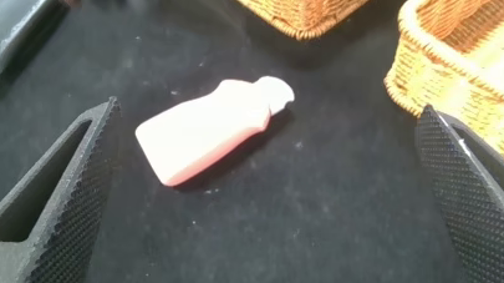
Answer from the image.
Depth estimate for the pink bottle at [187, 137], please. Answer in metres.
0.282 metres
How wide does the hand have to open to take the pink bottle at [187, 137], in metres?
0.046 metres
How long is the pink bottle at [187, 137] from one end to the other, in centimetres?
11.7 centimetres
